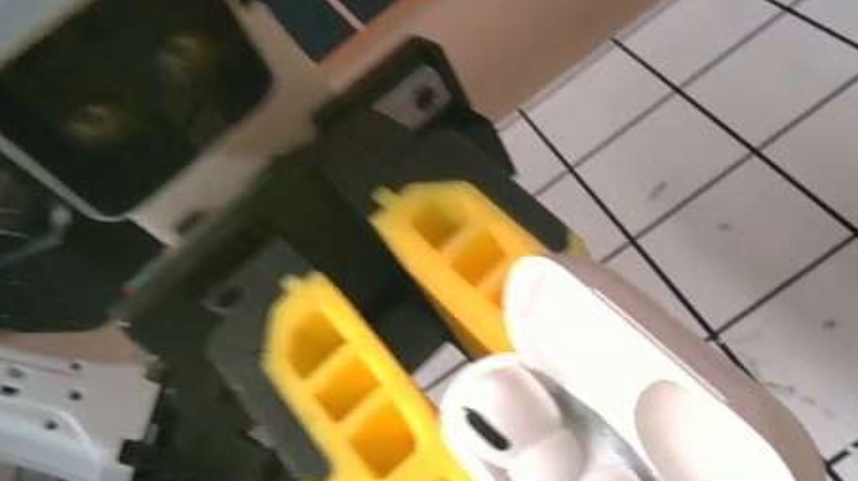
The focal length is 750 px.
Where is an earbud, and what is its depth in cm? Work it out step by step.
Location: (497, 405)
Endpoints: (487, 462), (549, 392)
Apparent size = sqrt((549 - 487)^2 + (462 - 392)^2) = 94 px
Actual size: about 1.4 cm
Depth = focal length * actual size / apparent size = 750 * 1.4 / 94 = 11.2 cm
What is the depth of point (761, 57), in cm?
54.5
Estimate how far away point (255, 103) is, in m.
0.14
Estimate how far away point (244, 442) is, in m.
0.42
